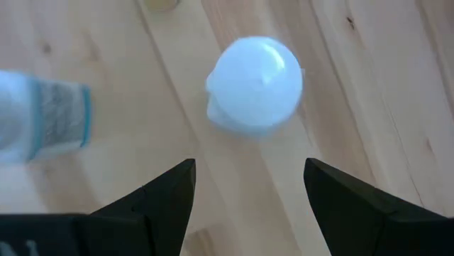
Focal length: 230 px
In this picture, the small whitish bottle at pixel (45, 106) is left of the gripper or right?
Relative to the end effector, the small whitish bottle at pixel (45, 106) falls on the left.

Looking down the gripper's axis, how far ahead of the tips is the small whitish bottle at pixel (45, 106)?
Only counting the approach direction, the small whitish bottle at pixel (45, 106) is forward of the fingertip plane by 3.3 centimetres.

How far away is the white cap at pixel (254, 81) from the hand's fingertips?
The gap from the gripper tips to the white cap at pixel (254, 81) is around 4.1 centimetres.

